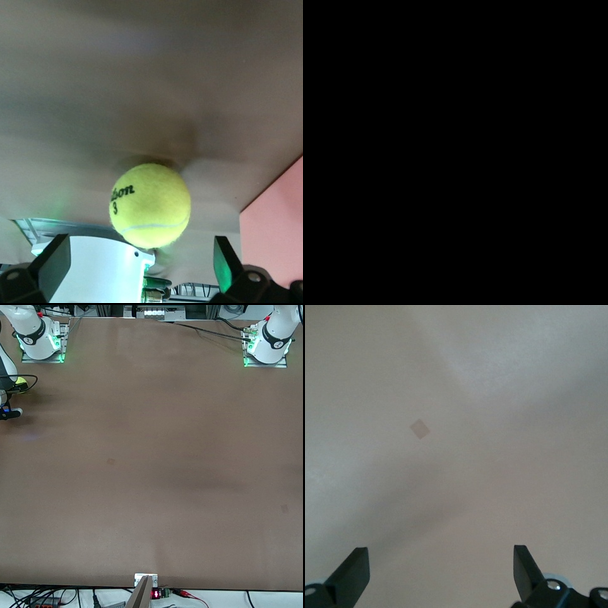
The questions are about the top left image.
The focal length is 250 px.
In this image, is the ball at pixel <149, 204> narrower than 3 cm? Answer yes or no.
no
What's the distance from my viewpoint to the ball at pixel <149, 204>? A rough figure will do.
approximately 17 cm
